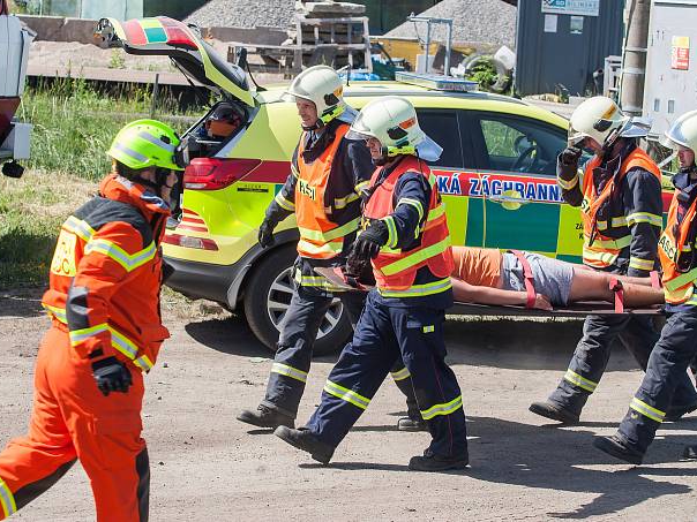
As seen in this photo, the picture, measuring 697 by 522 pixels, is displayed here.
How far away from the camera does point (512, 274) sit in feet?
27.7

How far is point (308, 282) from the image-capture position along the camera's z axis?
7.47 meters

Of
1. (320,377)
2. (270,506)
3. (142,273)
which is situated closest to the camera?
(142,273)

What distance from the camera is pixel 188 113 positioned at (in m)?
17.7

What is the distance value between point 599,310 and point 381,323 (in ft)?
5.54

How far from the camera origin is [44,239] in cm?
1223

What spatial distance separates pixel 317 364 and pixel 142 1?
24246 mm

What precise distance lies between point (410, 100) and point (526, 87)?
52.4ft

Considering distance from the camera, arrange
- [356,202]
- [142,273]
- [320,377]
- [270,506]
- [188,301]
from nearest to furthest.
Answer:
1. [142,273]
2. [270,506]
3. [356,202]
4. [320,377]
5. [188,301]

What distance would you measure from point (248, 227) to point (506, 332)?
256 cm

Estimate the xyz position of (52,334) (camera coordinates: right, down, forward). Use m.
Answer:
(-1.18, 0.30, 5.18)

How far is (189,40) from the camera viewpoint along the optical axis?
27.8 feet

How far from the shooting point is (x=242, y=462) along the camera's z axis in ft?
23.0

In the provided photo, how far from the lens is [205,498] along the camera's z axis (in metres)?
6.40

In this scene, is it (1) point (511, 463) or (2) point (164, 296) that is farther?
(2) point (164, 296)

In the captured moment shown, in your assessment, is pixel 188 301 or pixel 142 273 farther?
pixel 188 301

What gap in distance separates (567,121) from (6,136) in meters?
5.48

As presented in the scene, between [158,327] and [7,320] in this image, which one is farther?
[7,320]

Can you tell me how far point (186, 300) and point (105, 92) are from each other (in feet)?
28.7

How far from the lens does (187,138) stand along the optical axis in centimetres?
914

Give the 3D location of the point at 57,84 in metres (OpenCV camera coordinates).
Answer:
(-3.88, -2.35, 17.24)

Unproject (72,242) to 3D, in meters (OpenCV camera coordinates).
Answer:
(-1.09, -0.07, 5.11)

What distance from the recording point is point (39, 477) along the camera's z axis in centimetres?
515
